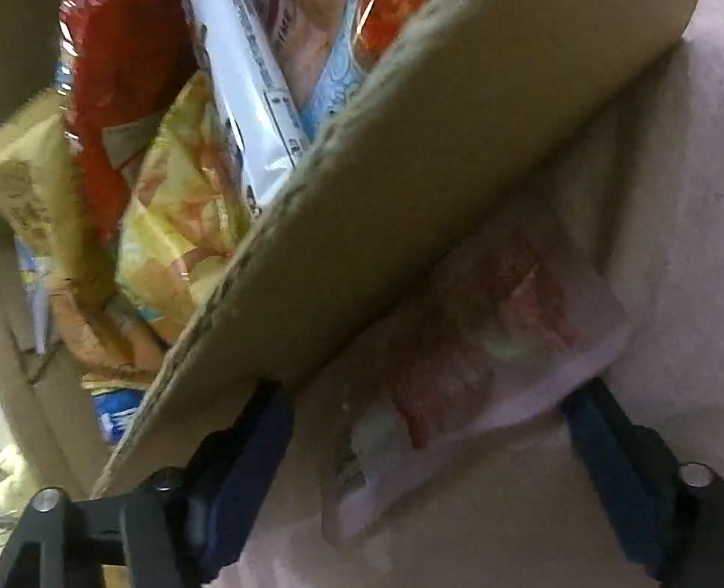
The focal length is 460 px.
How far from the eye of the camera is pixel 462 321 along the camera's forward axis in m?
0.113

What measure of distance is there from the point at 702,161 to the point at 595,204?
0.027m

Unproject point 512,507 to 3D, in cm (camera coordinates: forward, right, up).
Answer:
(10.4, 3.6, -5.5)

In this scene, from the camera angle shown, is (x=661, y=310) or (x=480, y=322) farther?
(x=480, y=322)

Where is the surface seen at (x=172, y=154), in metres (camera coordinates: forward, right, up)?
(0.119, -0.054, 0.038)

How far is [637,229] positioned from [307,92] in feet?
0.249

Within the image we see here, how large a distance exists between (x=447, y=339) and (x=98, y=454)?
0.188m

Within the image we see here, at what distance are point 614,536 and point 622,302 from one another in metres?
0.056

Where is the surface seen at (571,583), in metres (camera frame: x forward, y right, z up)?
(0.090, 0.049, -0.074)

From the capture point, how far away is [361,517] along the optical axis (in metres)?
0.134

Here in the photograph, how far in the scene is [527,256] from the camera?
10.4cm

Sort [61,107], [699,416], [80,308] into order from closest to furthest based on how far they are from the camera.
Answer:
[699,416] < [61,107] < [80,308]

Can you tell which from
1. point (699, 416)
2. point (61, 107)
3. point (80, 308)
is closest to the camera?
point (699, 416)

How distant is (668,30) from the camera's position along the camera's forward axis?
6.4 centimetres

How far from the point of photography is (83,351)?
0.149 m

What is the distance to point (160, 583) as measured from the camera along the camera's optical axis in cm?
5.3

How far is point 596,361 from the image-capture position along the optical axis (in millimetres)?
92

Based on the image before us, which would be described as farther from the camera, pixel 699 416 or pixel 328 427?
pixel 328 427

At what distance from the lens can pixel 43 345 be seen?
0.180m

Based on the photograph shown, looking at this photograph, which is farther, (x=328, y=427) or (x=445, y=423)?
(x=328, y=427)

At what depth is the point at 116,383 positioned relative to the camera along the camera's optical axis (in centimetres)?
15.6

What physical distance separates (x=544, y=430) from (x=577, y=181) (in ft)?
0.197

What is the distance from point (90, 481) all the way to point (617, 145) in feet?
0.810
